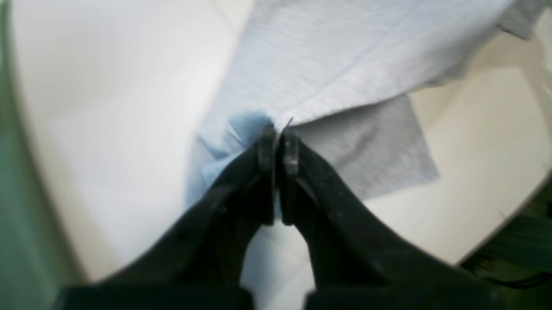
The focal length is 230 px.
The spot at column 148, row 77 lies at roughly 30 cm from the camera.
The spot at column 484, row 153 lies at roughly 27 cm from the camera.
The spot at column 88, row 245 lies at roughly 29 cm from the camera.
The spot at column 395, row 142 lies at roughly 27 cm from the camera.
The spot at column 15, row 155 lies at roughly 30 cm from the camera.
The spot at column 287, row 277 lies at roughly 26 cm from the camera.
